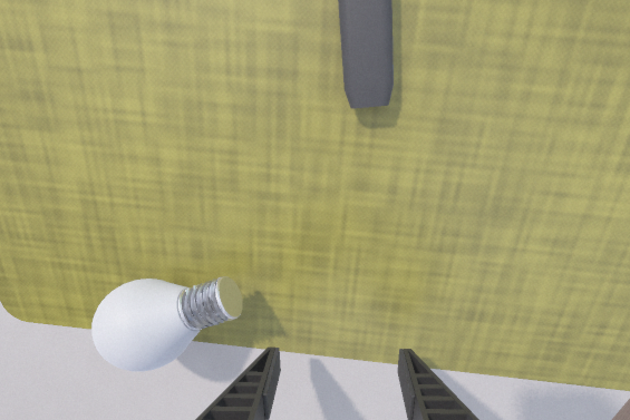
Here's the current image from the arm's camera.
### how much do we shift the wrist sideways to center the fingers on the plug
right: 0.8 cm

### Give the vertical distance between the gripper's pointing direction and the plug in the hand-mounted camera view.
up: 10.8 cm

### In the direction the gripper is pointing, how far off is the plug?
0.8 cm

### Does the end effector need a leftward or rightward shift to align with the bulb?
left

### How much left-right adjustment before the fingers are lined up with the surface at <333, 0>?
left: 0.2 cm

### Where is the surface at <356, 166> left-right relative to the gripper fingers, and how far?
right: 0.6 cm

